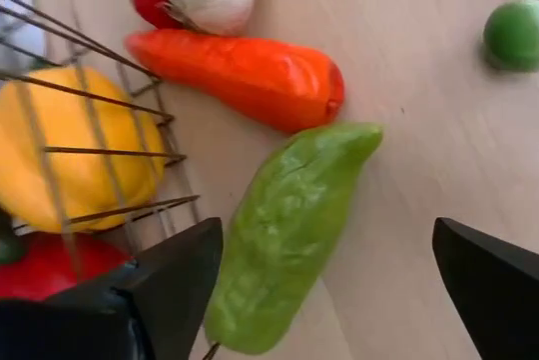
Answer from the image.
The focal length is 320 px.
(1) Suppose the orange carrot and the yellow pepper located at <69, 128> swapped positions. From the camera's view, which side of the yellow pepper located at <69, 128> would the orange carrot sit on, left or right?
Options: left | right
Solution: left
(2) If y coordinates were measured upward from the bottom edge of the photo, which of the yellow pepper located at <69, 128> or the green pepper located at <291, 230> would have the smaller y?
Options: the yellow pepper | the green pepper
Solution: the green pepper
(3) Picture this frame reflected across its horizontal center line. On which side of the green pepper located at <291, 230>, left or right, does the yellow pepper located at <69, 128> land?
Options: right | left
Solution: left
